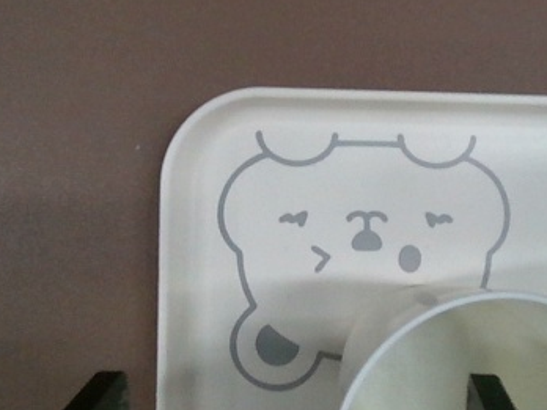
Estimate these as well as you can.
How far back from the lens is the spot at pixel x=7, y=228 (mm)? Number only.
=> 221
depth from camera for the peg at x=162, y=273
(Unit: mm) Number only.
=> Not in the image
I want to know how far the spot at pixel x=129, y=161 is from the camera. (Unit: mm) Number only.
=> 219
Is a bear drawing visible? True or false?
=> True
